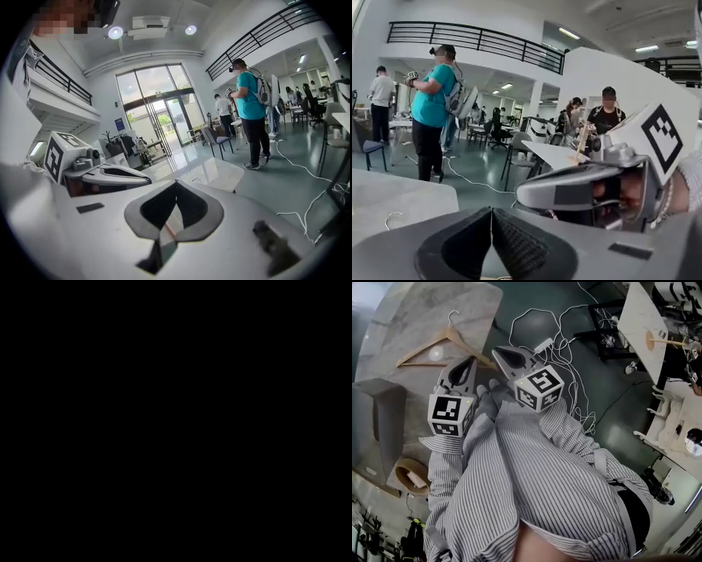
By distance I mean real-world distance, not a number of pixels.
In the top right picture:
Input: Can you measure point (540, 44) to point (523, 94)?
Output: 258.2 cm
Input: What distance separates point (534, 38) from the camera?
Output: 425.5 cm
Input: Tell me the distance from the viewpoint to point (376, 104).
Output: 147.6 cm
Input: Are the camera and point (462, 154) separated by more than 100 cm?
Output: yes
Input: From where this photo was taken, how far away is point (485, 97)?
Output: 642.6 cm
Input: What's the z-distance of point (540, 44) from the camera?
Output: 439.9 cm
